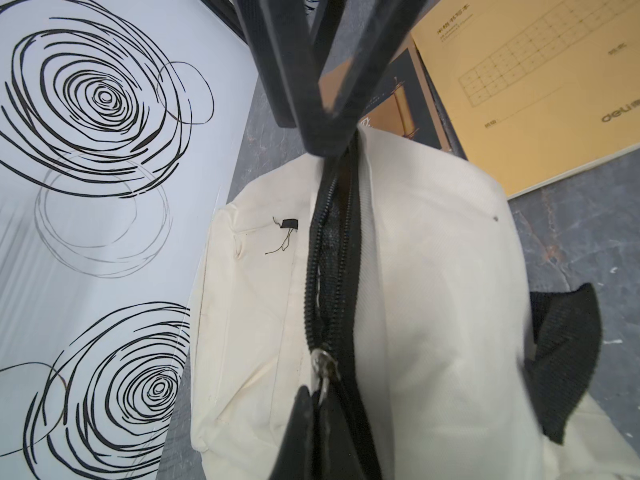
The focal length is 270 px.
The distance from the camera to pixel (17, 436) is 0.386 m.
The distance from the camera to pixel (48, 442) is 0.407 m.
The distance from the camera to pixel (88, 24) is 0.462 m.
